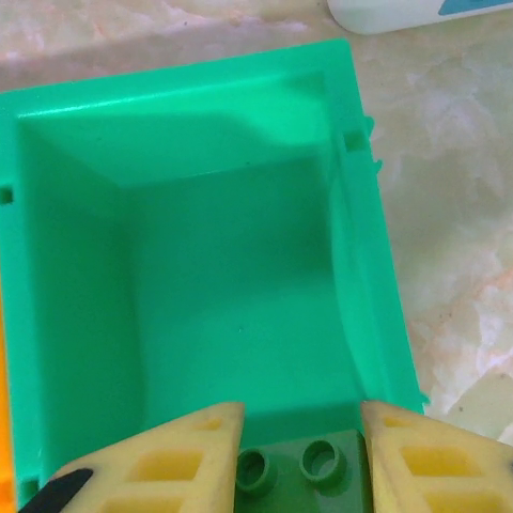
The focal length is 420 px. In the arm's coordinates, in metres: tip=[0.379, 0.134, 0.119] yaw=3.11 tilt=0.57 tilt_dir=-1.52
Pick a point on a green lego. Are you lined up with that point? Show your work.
Green lego: at (297, 478)
Spot straight below the gripper: (302, 420)
Gap right in the image ≈ -0.001 m
Gap up in the image ≈ -0.007 m
Image right, in the arm's axes = (cos(yaw), sin(yaw)) = (cos(3.11), sin(3.11)) = (-1.000, 0.032)
Image up, in the arm's axes = (-sin(yaw), cos(yaw)) = (-0.032, -1.000)
Move = gap right × image right + gap up × image up = -0.001 × (-1.000, 0.032) + (-0.007) × (-0.032, -1.000) = (0.001, 0.007) m
Target = tip + move = (0.379, 0.134) + (0.001, 0.007) = (0.380, 0.141) m
Distance to move = √(0.001² + 0.007²) = 0.007 m
Lined up (within 0.02 m)? 0.007 < 0.02, so yes
